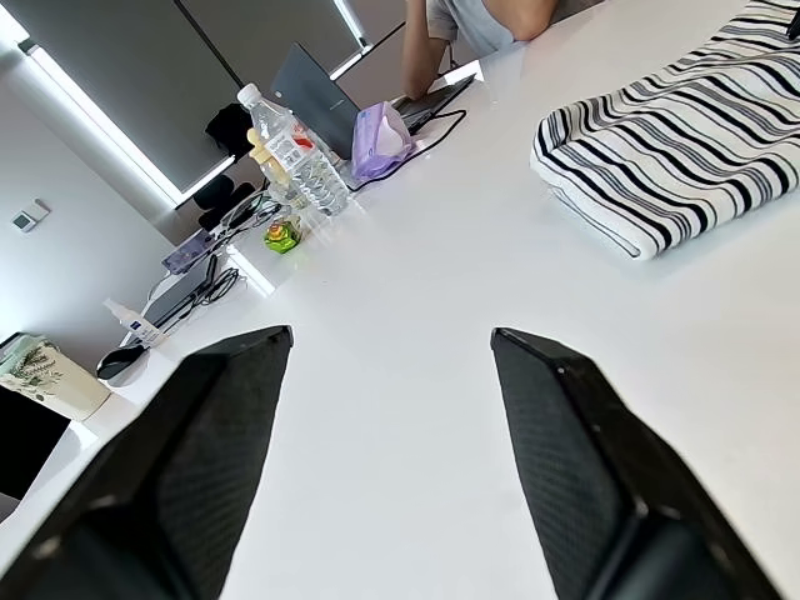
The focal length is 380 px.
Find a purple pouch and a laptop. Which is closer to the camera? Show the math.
Purple pouch: at (381, 138), depth ~ 61.4 cm
Laptop: at (304, 88), depth ~ 75.8 cm
Compare the depths: 61.4 < 75.8
Closer to the camera: purple pouch
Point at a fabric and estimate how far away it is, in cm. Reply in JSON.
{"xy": [663, 159], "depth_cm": 23.0}
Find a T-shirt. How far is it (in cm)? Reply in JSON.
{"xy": [451, 18], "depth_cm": 86.8}
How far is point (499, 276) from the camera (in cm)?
26.4
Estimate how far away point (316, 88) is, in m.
0.72
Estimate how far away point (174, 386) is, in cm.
6.5
